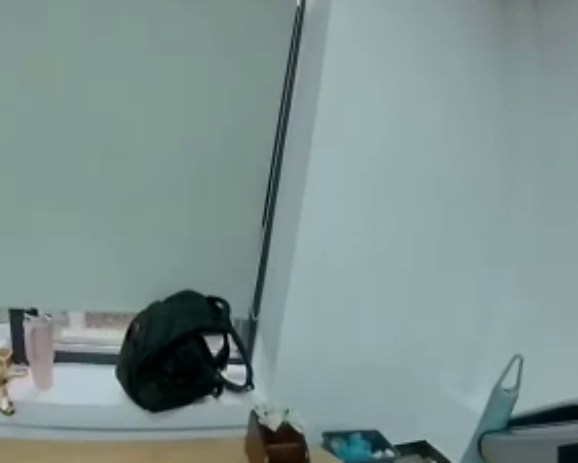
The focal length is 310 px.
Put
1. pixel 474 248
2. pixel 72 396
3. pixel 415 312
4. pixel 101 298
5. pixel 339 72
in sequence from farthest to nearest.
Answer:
pixel 474 248, pixel 415 312, pixel 339 72, pixel 101 298, pixel 72 396

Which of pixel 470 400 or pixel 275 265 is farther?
pixel 470 400

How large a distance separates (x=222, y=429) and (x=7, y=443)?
673 millimetres

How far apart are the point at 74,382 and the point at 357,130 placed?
128.4 cm

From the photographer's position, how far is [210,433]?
86.2 cm

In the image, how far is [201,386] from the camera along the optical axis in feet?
2.81

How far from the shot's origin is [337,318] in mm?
1047

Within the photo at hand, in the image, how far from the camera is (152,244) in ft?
3.35

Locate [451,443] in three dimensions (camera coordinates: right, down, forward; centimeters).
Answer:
(84.8, 97.5, 120.8)

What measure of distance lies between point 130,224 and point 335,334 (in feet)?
2.65

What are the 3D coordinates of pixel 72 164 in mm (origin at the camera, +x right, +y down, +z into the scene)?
(-692, -259, 913)

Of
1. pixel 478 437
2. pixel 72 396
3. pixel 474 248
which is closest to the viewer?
pixel 478 437

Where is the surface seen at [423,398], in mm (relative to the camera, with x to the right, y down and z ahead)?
(651, 735, 1252)

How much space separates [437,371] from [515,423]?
4.273ft

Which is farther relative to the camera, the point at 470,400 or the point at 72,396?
the point at 470,400

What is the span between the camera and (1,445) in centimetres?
38.4

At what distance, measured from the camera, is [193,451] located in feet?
1.80

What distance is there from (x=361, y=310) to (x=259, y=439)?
25.97 inches

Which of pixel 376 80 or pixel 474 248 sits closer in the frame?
pixel 376 80

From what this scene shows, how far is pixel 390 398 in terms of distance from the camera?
3.838 ft

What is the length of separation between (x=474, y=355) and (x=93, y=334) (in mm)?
1787

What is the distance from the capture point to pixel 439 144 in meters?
1.22

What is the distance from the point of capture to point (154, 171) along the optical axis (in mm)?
1024
